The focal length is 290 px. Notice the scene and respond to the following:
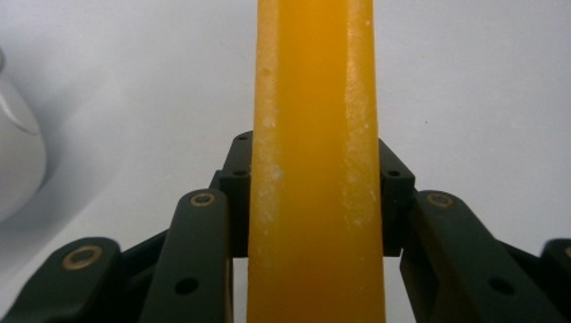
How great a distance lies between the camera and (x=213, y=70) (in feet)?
0.62

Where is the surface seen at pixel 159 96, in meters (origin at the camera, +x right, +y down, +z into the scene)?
(-0.080, -0.041, 0.184)

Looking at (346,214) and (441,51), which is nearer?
(346,214)

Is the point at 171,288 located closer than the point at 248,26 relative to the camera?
Yes

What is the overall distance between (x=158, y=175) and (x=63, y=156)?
0.195 ft

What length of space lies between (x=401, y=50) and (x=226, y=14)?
119 millimetres

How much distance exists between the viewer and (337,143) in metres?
0.07

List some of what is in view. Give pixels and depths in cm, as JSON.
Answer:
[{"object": "orange block", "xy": [314, 162], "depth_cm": 7.1}]

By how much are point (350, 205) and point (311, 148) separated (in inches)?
0.65

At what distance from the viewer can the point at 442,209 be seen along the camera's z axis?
0.243 ft

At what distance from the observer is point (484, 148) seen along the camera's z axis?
0.18 meters

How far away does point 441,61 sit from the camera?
19.2 centimetres

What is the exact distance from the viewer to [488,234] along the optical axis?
0.07 metres

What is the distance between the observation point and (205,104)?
0.18 meters

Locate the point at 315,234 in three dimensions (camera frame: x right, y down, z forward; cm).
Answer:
(0.7, 1.7, 6.9)

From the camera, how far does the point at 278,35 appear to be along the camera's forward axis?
7.7 centimetres

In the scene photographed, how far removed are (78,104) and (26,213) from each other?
0.07 metres

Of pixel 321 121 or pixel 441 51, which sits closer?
pixel 321 121
